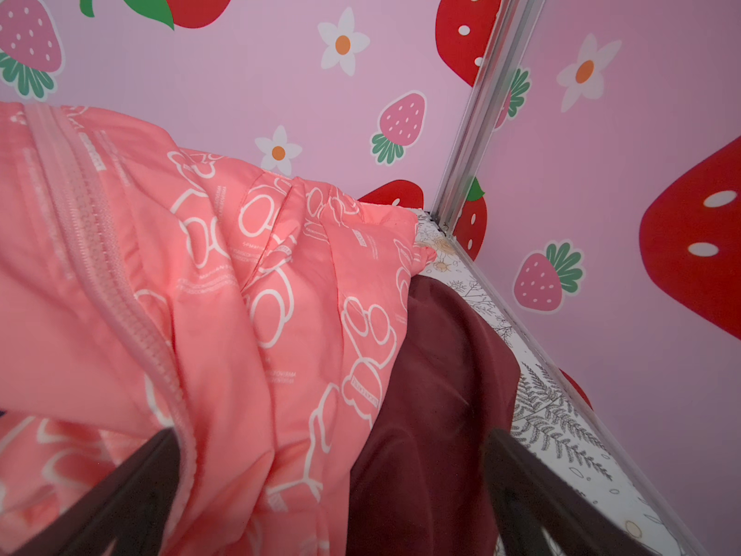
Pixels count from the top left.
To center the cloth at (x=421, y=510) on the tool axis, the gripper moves 5 cm right and 8 cm down.
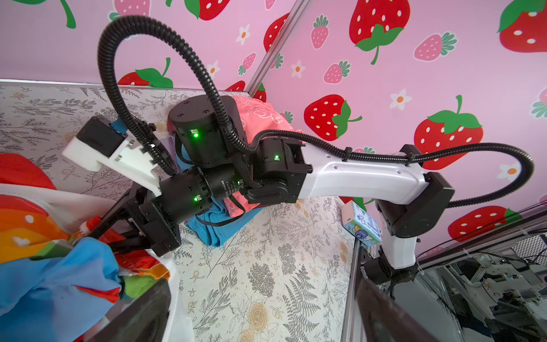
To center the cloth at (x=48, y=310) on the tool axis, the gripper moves 18 cm left and 7 cm down.
